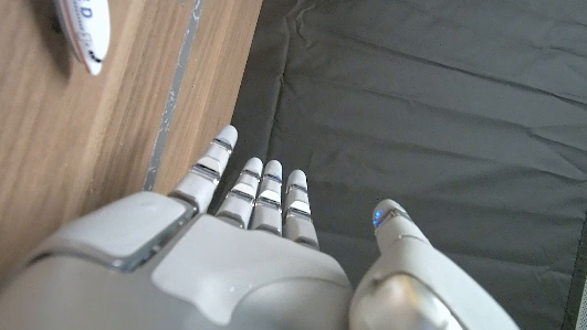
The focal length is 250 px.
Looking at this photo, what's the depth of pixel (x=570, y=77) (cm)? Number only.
58
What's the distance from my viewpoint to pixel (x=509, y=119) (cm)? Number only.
56
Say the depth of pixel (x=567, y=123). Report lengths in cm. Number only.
58
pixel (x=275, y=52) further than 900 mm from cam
No
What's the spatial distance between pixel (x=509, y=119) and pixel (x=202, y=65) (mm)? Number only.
649
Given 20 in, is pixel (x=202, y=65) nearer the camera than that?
Yes
